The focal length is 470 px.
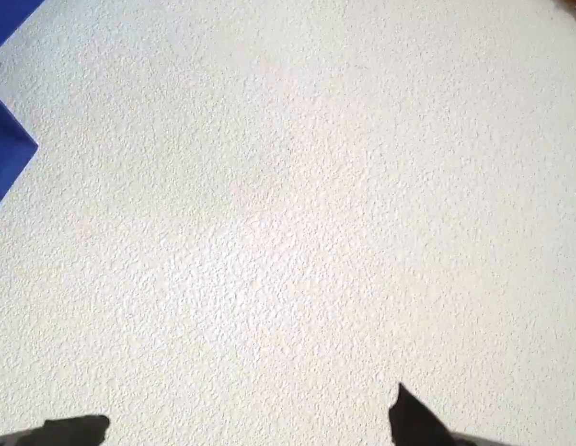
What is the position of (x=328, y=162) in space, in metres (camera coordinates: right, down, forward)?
(0.037, -0.056, 0.429)

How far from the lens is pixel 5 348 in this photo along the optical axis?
1.091 feet

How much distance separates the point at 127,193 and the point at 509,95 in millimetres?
387

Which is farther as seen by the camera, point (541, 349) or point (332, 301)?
point (541, 349)

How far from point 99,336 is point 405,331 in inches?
10.12

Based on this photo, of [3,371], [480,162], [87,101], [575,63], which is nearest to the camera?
[3,371]

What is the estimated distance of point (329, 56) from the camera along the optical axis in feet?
1.51

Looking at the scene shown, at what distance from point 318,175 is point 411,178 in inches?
3.43

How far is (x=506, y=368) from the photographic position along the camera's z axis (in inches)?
16.07

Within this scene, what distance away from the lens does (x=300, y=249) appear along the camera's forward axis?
1.317 feet

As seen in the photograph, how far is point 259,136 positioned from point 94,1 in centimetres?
20.3

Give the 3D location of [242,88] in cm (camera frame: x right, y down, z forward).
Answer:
(-4.0, -12.2, 43.2)

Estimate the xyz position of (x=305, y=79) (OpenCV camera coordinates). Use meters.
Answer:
(0.016, -0.134, 0.447)

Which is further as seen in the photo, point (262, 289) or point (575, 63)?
point (575, 63)

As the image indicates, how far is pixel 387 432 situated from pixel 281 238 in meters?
0.19

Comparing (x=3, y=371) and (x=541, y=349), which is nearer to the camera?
(x=3, y=371)

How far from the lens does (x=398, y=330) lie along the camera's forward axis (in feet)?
1.31

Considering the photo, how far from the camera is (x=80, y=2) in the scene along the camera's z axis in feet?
1.40

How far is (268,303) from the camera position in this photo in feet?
1.26

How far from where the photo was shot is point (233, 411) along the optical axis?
0.35 m

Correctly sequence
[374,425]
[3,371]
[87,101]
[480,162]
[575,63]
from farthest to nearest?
[575,63], [480,162], [87,101], [374,425], [3,371]

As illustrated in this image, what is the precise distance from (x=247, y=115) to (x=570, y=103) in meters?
0.35

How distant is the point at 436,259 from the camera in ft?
1.39
